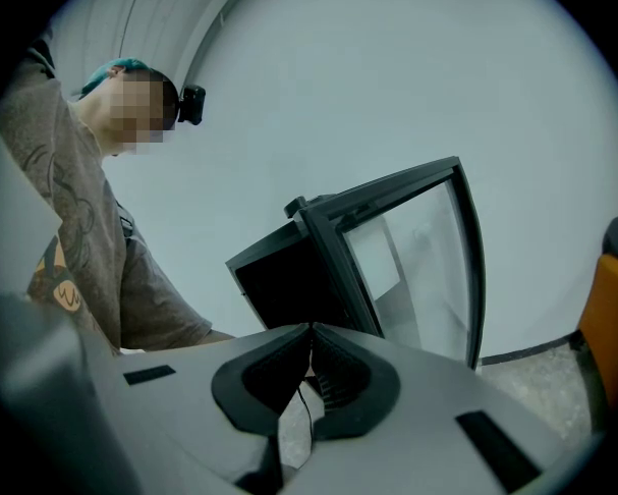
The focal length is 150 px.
Query: distance the spot at (x=235, y=115) and the spot at (x=357, y=282)
Answer in cm. No need to be exact. Tell me briefly.
Result: About 109 centimeters, straight-line.
Query: Which one is closer to the lens, the spot at (x=352, y=244) or the spot at (x=235, y=115), in this image? Tell me briefly.
Result: The spot at (x=352, y=244), I think.
Query: Estimate depth: the spot at (x=325, y=212). Answer in cm. No need to be exact. Tell me briefly.
Result: 15 centimeters.
